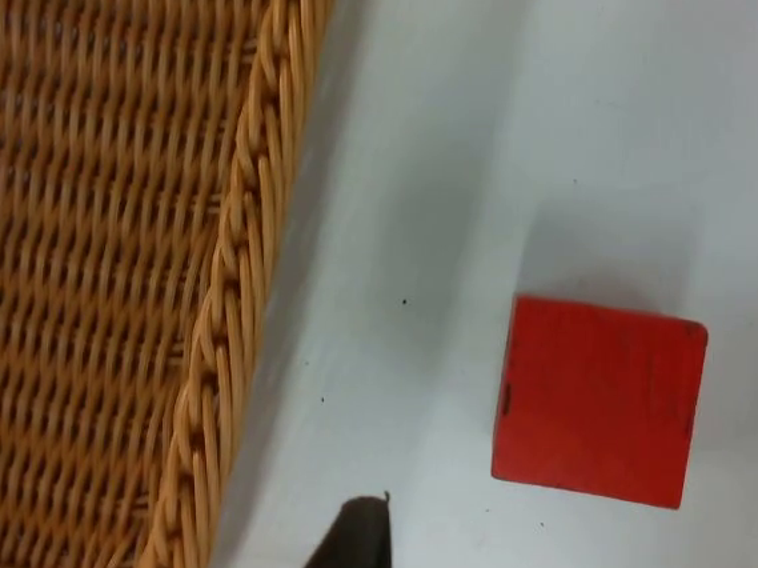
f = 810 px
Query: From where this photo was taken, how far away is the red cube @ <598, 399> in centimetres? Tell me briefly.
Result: Estimated at 20.9 cm.
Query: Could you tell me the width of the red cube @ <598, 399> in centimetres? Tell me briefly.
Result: About 4.9 cm.
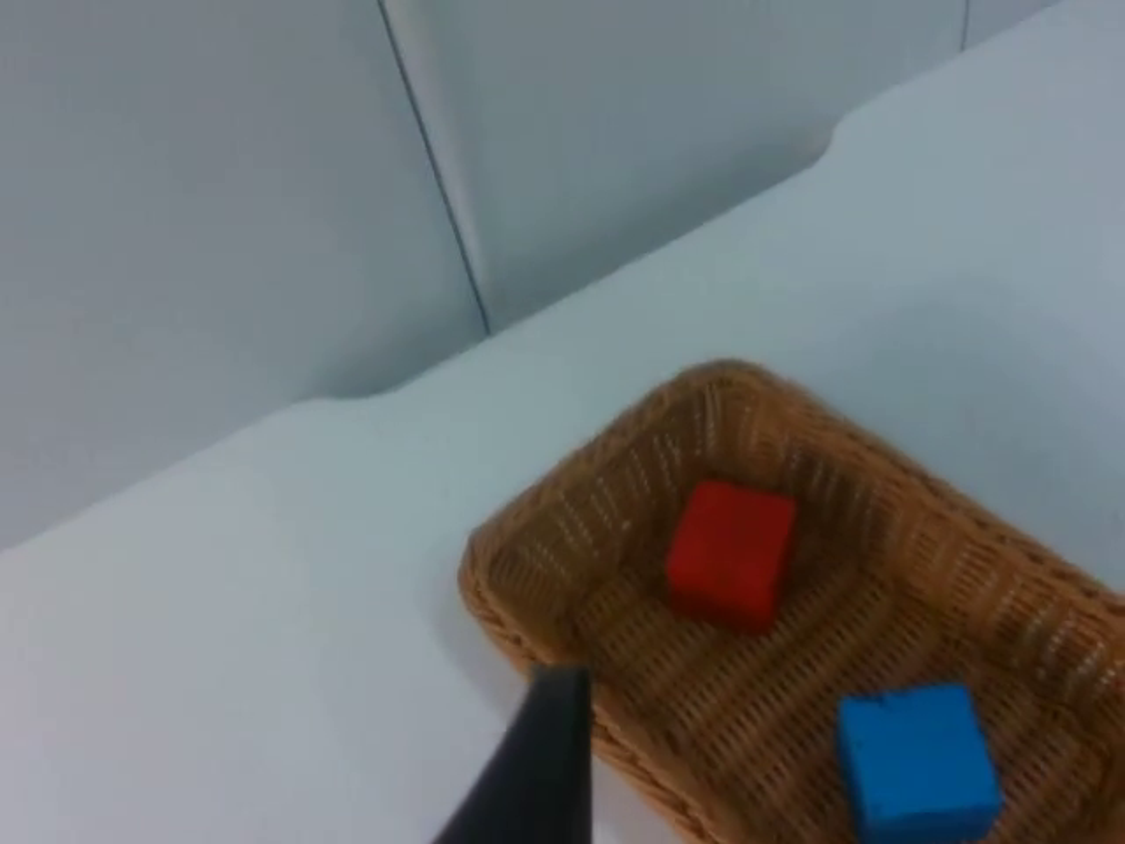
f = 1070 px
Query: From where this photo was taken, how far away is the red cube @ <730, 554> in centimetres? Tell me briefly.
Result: Estimated at 48.2 cm.
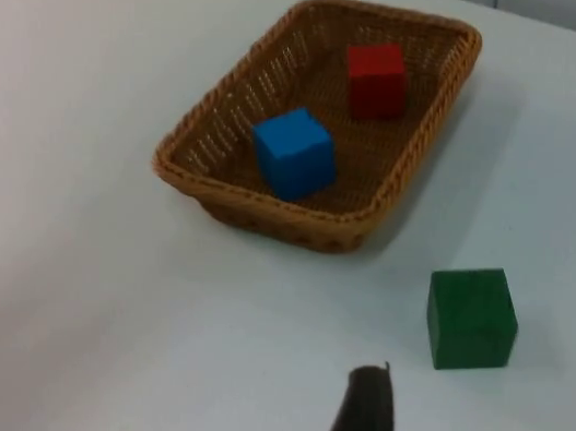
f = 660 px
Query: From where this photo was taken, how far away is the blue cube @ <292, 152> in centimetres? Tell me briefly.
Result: Estimated at 51.9 cm.
